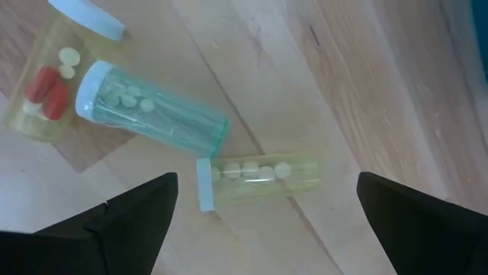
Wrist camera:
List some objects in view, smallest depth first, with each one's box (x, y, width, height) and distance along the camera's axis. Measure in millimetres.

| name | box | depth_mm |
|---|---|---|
| teal object | [75, 60, 153, 97] | 103 |
| white pill | [103, 93, 17, 15] | 105 |
| white pill | [111, 88, 15, 9] | 106 |
| white pill | [121, 94, 16, 14] | 109 |
| white pill | [127, 86, 15, 11] | 110 |
| red capsule | [25, 66, 35, 37] | 111 |
| white pill | [140, 99, 15, 13] | 111 |
| white pill | [22, 100, 20, 15] | 113 |
| white pill | [59, 47, 22, 19] | 114 |
| red capsule | [43, 82, 26, 39] | 114 |
| white pill | [58, 64, 17, 15] | 117 |
| white pill | [211, 167, 10, 14] | 140 |
| white pill | [223, 163, 18, 16] | 141 |
| white pill | [242, 161, 17, 17] | 143 |
| white pill | [258, 167, 17, 13] | 144 |
| white pill | [274, 161, 17, 19] | 145 |

